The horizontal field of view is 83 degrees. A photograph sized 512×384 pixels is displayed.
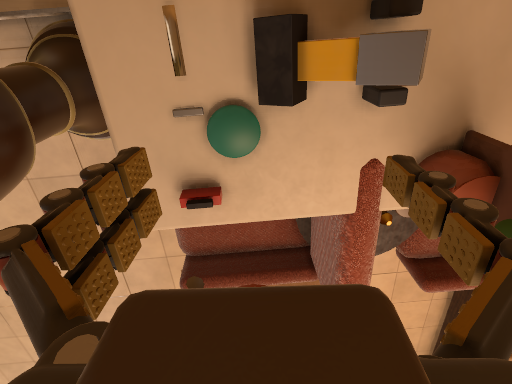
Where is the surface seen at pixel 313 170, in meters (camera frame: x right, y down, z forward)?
(0.149, -0.056, 0.754)

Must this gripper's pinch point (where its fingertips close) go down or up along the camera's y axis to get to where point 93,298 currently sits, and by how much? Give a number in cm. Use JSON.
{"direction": "down", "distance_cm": 5.1}

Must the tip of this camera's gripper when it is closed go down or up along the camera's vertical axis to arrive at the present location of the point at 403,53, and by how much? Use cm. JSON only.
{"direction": "up", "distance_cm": 21.1}

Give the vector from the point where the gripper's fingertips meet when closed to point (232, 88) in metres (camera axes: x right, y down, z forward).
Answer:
(-0.059, -0.222, 0.481)

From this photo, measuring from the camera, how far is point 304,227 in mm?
1388

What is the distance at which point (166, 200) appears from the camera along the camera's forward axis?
775 millimetres

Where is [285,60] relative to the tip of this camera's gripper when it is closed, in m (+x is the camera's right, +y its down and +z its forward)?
(0.049, -0.239, 0.379)

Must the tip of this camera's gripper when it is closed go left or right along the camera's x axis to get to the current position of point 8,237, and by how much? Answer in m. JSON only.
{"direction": "left", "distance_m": 0.081}

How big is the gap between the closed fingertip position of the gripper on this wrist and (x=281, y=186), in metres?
0.61

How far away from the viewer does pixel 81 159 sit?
1687 millimetres

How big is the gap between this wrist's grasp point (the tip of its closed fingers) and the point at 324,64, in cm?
45.1

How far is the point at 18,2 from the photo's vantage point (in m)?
1.07

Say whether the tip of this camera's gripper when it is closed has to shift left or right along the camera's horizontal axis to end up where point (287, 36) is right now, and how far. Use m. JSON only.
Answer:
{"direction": "right", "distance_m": 0.051}

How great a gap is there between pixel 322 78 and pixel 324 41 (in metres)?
0.06

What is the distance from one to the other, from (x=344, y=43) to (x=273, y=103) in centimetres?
16.9

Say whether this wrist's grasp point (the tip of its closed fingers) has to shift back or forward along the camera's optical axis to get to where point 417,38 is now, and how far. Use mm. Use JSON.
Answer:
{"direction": "forward", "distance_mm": 275}

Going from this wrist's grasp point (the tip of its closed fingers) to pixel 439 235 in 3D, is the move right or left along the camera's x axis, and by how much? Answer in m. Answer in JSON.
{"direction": "right", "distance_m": 0.072}

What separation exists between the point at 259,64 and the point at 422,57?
0.28 meters

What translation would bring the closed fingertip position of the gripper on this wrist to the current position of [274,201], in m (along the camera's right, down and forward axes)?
(0.044, 0.035, 0.623)

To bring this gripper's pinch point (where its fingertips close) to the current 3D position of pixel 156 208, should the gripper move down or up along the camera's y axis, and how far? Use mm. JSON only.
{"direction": "down", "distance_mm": 19}
